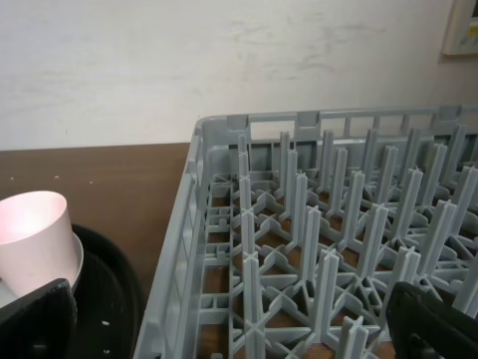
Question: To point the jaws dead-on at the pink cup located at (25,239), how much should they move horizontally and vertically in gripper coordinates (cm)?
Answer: Left: 16.3 cm and down: 8.1 cm.

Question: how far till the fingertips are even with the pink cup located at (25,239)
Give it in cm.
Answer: 14.2 cm.

